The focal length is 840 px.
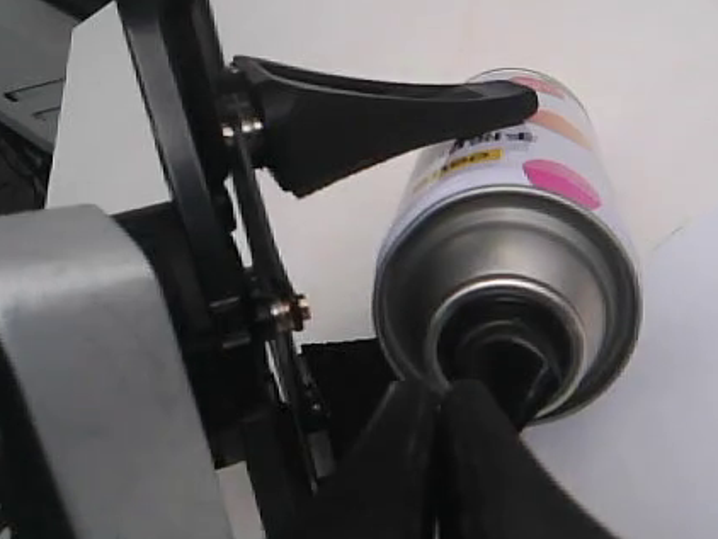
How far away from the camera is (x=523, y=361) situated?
0.157 metres

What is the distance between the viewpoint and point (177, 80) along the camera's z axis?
7.32 inches

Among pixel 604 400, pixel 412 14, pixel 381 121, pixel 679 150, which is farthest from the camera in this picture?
pixel 412 14

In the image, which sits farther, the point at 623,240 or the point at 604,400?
the point at 604,400

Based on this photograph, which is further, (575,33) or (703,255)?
(575,33)

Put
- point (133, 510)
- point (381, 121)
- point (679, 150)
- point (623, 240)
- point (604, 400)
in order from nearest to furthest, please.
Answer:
point (133, 510)
point (623, 240)
point (381, 121)
point (604, 400)
point (679, 150)

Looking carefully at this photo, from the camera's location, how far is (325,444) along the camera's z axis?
0.237 m

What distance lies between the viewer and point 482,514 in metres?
0.080

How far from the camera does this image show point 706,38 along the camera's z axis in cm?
37.9

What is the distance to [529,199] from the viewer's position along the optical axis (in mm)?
173

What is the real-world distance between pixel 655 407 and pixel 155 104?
0.202 m

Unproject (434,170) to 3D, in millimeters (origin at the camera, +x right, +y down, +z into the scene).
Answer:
(18, -24, 200)

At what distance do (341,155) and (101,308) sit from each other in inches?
3.32

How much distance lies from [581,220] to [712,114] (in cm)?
21.6

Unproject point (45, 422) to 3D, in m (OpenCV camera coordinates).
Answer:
(-0.043, 0.021, 0.121)

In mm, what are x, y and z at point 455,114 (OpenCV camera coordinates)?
(23, -38, 203)

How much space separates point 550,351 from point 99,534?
85 millimetres

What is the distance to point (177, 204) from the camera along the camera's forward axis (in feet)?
0.619

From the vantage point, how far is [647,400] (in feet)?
0.967

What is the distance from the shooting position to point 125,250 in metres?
0.130

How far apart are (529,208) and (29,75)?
188.1 cm

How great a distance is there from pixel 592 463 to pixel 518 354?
15.5 cm

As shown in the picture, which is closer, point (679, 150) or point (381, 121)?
point (381, 121)
